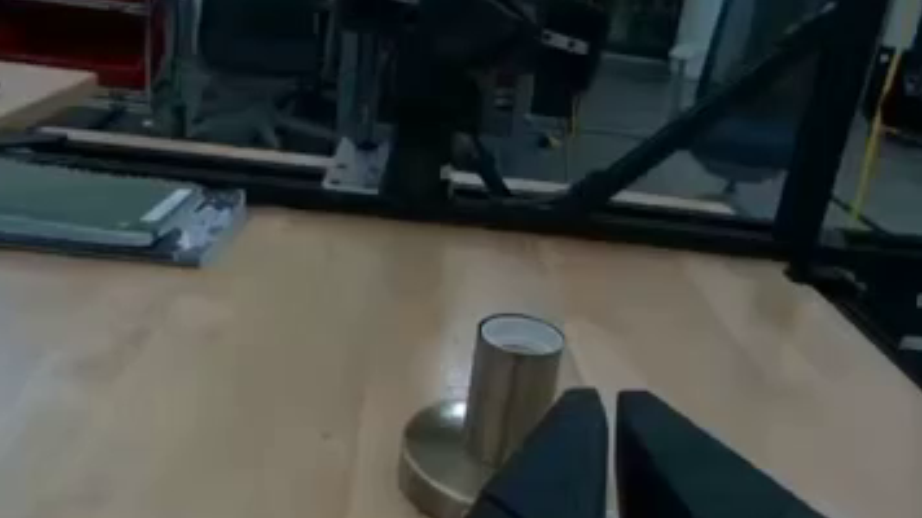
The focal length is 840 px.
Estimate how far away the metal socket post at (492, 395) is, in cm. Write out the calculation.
True size ≈ 9.9 cm
Edge pixels: (415, 502), (545, 324)
Apparent size = √((545 − 415)² + (502 − 324)²) = 220 px
Distance = focal length × true size / apparent size = 840 × 9.9 / 220 = 37.8 cm
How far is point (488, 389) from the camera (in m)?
0.372
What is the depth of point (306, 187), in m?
0.715
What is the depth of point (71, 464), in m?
0.368
